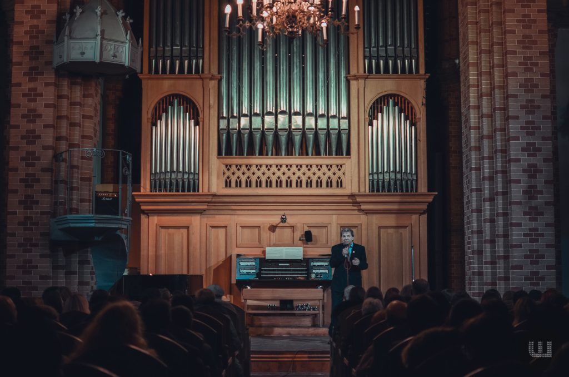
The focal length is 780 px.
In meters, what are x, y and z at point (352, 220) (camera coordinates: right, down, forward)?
(1.33, 0.62, 15.25)

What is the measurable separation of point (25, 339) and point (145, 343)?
0.82m

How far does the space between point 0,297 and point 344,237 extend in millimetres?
7395

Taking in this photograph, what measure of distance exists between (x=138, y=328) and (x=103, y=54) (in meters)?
8.06

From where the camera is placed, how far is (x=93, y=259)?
12.3 meters

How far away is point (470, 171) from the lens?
1198 cm

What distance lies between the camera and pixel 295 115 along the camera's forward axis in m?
15.5

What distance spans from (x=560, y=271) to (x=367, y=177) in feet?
15.5

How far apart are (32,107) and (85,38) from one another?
4.65ft

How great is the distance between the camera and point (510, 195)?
11.3 meters

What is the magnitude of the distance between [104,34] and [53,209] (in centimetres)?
273

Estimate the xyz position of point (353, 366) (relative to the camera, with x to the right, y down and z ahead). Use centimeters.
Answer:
(59, 154, 674)

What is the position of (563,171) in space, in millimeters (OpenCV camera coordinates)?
(4897, -297, 13688)

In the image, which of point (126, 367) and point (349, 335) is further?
point (349, 335)

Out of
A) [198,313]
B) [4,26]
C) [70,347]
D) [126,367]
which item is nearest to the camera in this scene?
[126,367]

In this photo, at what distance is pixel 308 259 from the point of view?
47.6 ft

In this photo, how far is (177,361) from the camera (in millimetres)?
4637

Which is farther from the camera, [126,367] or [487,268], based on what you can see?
[487,268]

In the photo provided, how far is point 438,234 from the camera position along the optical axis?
1684 centimetres

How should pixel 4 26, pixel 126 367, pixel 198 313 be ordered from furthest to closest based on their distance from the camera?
1. pixel 4 26
2. pixel 198 313
3. pixel 126 367

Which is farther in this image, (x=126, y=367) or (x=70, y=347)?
(x=70, y=347)

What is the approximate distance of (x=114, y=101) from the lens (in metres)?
16.7

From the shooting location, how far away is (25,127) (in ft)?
38.7
